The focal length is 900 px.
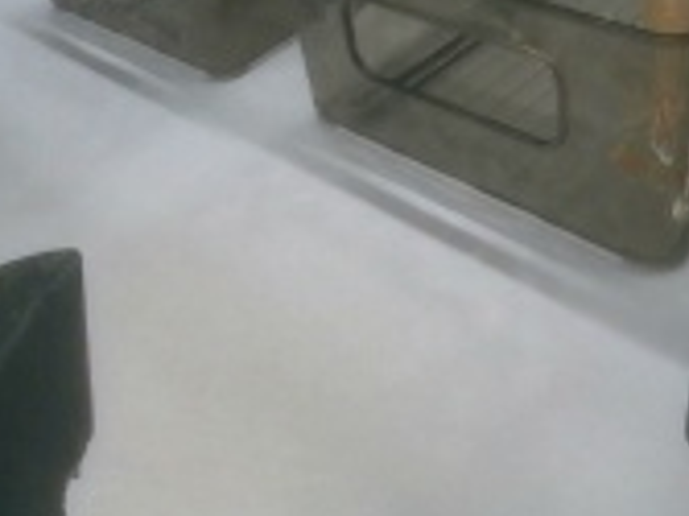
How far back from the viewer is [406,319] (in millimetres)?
263

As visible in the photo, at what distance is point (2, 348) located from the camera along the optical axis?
0.243 feet

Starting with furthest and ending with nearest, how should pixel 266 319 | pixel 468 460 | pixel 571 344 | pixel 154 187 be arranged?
1. pixel 154 187
2. pixel 266 319
3. pixel 571 344
4. pixel 468 460

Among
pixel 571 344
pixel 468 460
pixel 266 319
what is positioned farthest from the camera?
pixel 266 319

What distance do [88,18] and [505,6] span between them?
26.3 cm

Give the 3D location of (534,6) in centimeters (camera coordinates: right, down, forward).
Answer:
(4.8, -6.4, 23.0)

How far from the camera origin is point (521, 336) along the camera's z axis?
25.1 centimetres

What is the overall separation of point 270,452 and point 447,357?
0.181 feet

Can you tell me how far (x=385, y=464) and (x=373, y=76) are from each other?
0.133m

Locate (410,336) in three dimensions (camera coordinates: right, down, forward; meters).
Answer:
(0.019, 0.022, 0.257)

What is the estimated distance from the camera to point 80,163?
350 millimetres

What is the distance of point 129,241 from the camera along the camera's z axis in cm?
30.9

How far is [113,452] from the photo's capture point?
0.244 meters

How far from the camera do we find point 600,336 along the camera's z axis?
0.810ft

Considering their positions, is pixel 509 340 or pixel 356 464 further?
pixel 509 340

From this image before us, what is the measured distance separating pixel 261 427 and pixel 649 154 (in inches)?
4.92

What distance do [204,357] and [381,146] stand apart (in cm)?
10.5

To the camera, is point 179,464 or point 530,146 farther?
point 530,146

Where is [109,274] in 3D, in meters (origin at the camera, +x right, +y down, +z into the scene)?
(-0.079, 0.006, 0.298)

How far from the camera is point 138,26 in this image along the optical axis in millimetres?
398

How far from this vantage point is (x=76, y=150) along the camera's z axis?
0.356 meters

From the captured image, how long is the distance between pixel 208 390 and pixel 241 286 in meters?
0.041
